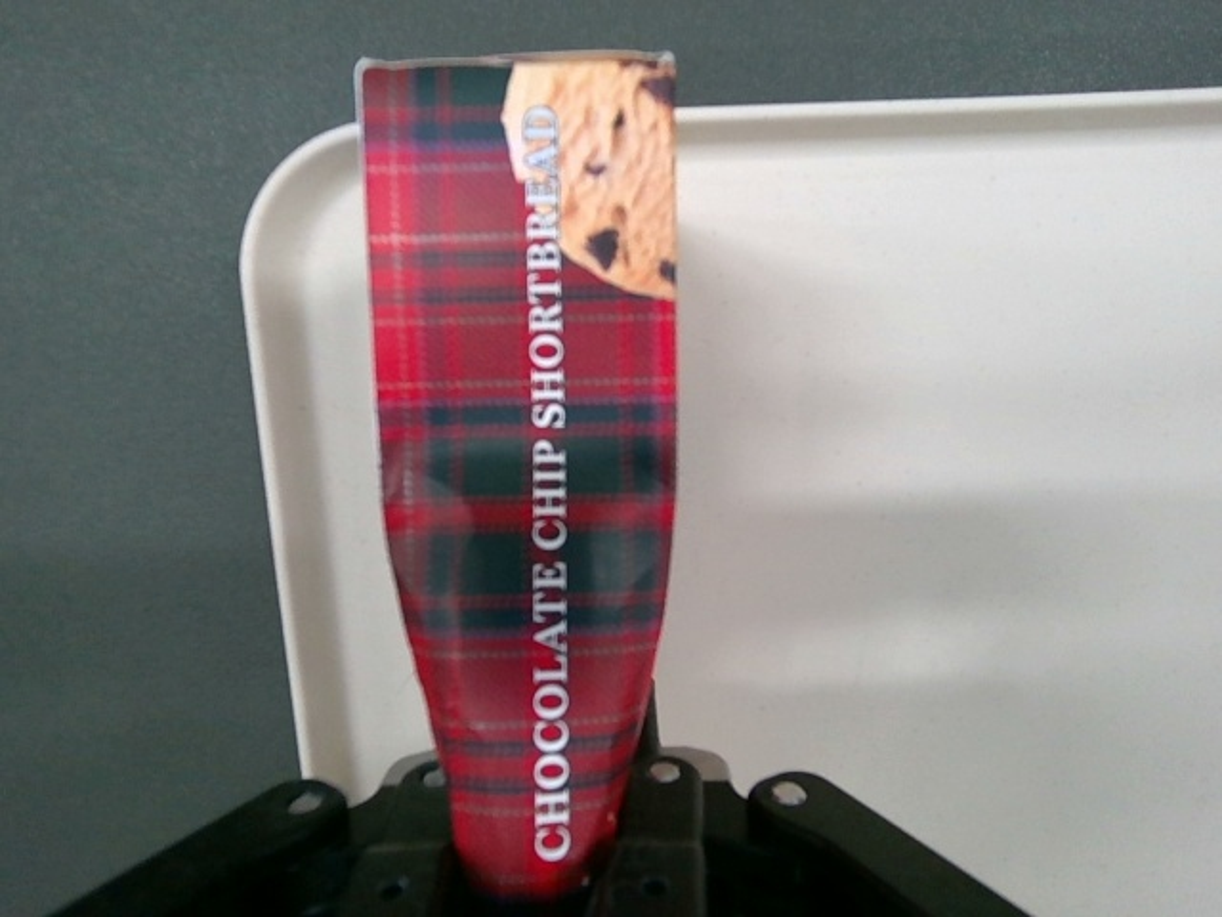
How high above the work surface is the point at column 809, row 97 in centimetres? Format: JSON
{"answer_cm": 0.0}
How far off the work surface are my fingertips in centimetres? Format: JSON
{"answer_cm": 3.3}
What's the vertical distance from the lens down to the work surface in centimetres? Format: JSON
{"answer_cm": 18.8}
